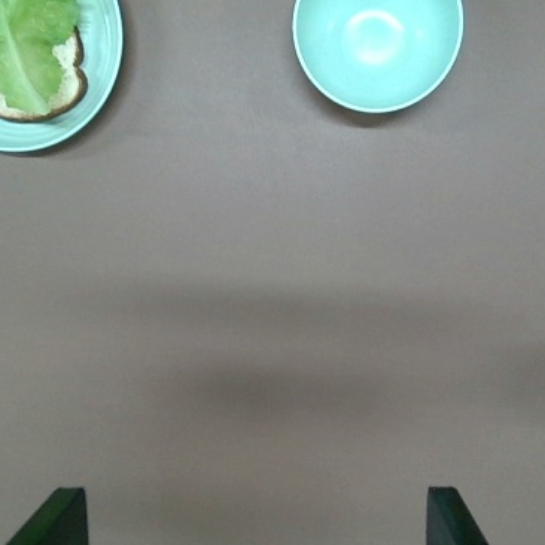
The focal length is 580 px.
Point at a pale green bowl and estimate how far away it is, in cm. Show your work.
Location: (377, 11)
Edges: (294, 23), (462, 23)
Size in the image = 462 - 294 = 168 px
Actual size ~ 13.4 cm
Distance = focal length * actual size / size in the image = 580 * 13.4 / 168 = 46.3 cm
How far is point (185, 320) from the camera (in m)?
0.553
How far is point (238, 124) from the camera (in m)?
0.521
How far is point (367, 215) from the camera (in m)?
0.534
